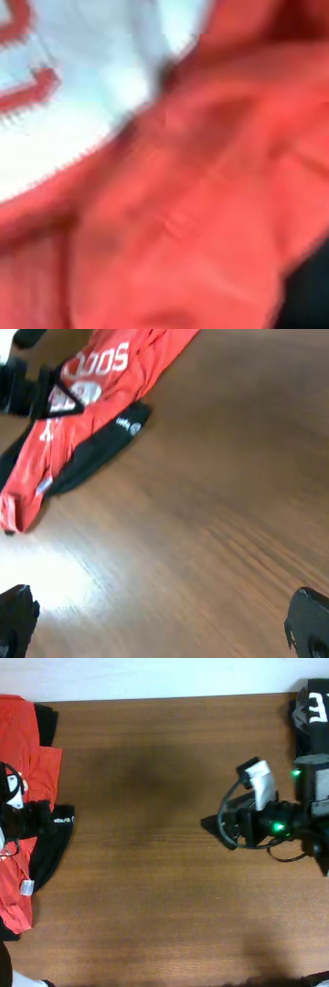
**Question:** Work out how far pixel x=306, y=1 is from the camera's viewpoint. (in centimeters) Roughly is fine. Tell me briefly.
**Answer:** About 14 cm from the camera.

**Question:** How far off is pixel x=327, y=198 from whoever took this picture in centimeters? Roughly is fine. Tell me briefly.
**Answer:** About 15 cm from the camera.

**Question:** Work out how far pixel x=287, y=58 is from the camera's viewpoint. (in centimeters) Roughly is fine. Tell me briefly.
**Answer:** Depth: 14 cm.

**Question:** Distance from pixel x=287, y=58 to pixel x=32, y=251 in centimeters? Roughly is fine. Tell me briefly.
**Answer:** Approximately 6 cm.

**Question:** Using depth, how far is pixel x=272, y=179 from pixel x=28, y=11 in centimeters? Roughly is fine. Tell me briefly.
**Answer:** Somewhere around 6 cm.

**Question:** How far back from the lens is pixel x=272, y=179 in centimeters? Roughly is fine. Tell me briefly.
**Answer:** Estimated at 15 cm.

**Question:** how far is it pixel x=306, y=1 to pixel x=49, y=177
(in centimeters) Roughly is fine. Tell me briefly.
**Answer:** They're about 6 cm apart.

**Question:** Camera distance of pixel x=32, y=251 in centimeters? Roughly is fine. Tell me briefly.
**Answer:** Pixel x=32, y=251 sits about 15 cm away.

